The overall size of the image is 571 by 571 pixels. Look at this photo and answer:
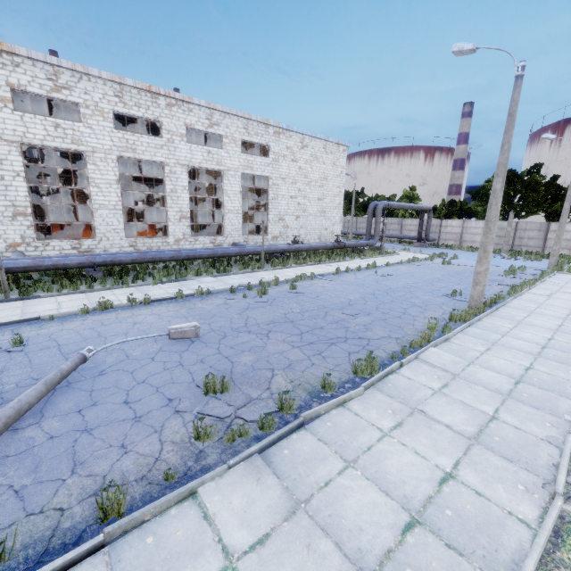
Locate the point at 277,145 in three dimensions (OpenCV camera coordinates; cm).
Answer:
(-75, -1232, 2519)

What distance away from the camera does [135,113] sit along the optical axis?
710 inches

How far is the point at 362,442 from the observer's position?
468 centimetres

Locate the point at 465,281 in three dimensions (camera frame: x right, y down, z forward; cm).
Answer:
(1098, -25, 1744)

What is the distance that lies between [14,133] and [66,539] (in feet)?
64.5

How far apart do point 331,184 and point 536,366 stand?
26504 mm

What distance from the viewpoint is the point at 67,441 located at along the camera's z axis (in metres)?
4.54

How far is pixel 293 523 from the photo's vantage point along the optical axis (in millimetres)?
3428

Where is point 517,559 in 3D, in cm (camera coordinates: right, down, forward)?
(253, 300, 312)

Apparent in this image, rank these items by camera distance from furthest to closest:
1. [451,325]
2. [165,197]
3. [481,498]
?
[165,197] → [451,325] → [481,498]

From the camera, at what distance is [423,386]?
6.31 meters

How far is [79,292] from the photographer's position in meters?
12.5

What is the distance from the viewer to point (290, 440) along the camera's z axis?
469 cm

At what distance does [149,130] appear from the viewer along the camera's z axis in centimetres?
2797

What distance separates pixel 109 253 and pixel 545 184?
155ft

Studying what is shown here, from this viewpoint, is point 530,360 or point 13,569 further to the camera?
point 530,360

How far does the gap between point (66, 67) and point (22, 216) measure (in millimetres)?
8391

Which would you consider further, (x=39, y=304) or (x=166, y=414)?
(x=39, y=304)

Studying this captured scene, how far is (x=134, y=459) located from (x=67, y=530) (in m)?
1.03

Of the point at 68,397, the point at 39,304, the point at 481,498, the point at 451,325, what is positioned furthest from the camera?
the point at 39,304

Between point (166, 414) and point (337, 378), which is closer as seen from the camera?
point (166, 414)

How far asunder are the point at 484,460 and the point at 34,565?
5.84 m

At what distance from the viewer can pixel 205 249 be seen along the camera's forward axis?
19.3m
